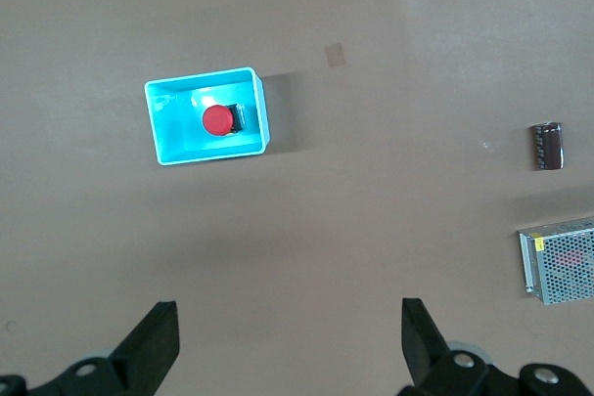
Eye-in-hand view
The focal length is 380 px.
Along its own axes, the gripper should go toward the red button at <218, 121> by 0.111 m left and 0.089 m up.
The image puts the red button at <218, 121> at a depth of 0.471 m.
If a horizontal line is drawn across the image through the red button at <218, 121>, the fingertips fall below it.
